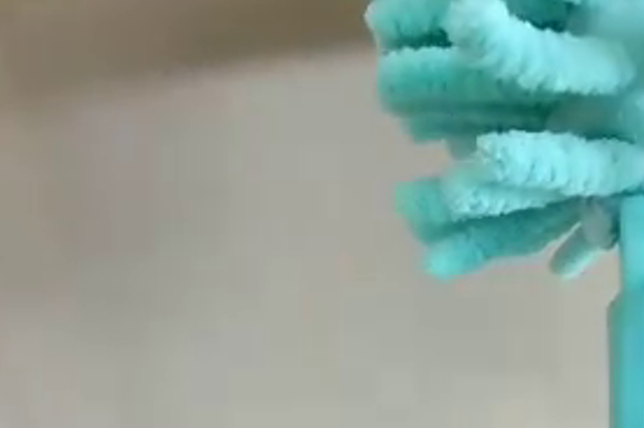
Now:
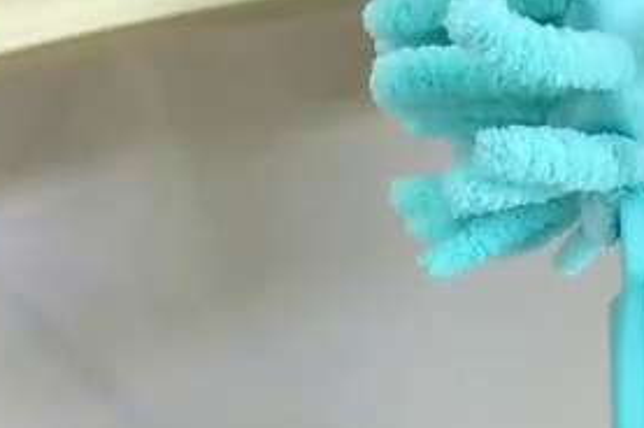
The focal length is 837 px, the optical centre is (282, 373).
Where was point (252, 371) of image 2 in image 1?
[82, 335]
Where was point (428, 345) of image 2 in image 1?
[233, 313]
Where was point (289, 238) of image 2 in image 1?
[111, 210]
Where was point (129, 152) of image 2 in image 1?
out of view
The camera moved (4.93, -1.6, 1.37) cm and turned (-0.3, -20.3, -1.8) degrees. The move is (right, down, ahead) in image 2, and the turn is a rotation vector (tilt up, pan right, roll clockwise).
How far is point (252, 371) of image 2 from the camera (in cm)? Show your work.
Same point in image 1: (82, 335)
Lens distortion: small
With the camera's turn undone = (82, 335) rotated by (0.3, 20.3, 1.8) degrees = (384, 330)
Disparity in x = 384 - 252 = 132 px
Pixels from centre = 384 - 282 = 102 px
Depth = (focal length · move right - pixels from centre · move ahead) / disparity = (837 · 4.93 - 102 · 1.37) / 132 = (4126.41 - 139.74) / 132 = 3986.67 / 132 = 30.2 cm
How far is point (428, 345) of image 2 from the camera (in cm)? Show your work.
Same point in image 1: (233, 313)
Lens distortion: small
With the camera's turn undone = (233, 313) rotated by (0.3, 20.3, 1.8) degrees = (539, 309)
Disparity in x = 539 - 428 = 111 px
Pixels from centre = 539 - 282 = 257 px
Depth = (focal length · move right - pixels from centre · move ahead) / disparity = (837 · 4.93 - 257 · 1.37) / 111 = (4126.41 - 352.09) / 111 = 3774.32 / 111 = 34.0 cm
